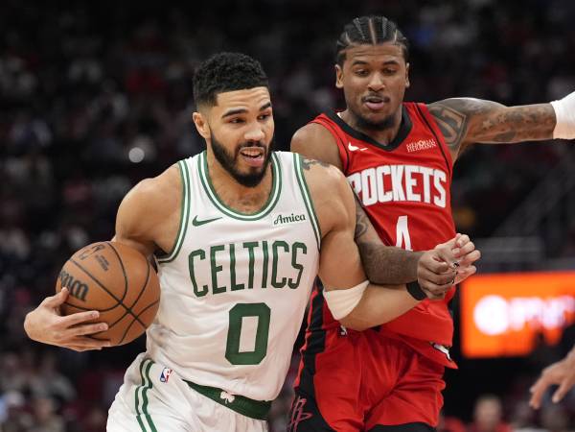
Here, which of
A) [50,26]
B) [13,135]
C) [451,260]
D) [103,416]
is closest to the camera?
[451,260]

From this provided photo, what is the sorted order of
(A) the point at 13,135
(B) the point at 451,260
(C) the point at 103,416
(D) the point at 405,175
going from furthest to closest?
1. (A) the point at 13,135
2. (C) the point at 103,416
3. (D) the point at 405,175
4. (B) the point at 451,260

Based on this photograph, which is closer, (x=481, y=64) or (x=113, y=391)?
(x=113, y=391)

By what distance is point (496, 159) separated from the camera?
2822cm

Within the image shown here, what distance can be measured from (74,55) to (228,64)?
952 inches

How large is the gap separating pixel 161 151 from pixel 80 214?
102 inches

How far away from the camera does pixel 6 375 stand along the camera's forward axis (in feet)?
70.4

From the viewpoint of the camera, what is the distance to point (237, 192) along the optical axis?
8234mm

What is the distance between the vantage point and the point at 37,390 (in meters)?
21.3

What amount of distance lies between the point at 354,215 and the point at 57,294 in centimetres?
143

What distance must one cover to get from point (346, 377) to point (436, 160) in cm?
121

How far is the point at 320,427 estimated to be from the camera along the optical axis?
8.50 meters

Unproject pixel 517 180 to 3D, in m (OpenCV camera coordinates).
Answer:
(3.16, -0.48, 26.94)

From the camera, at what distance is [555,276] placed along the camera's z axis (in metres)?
22.3

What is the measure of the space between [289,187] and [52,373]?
13.9 m

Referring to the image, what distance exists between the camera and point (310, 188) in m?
8.33

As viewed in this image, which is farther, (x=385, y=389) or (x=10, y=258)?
(x=10, y=258)

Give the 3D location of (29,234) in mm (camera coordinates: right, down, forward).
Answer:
(-3316, 240, 25250)

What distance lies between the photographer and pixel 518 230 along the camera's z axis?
2637 cm

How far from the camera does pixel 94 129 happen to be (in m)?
28.2

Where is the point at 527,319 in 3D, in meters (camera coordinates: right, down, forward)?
(2.76, 1.18, 22.58)

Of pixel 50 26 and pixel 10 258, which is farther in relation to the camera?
pixel 50 26

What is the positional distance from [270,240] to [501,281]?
14.2 m
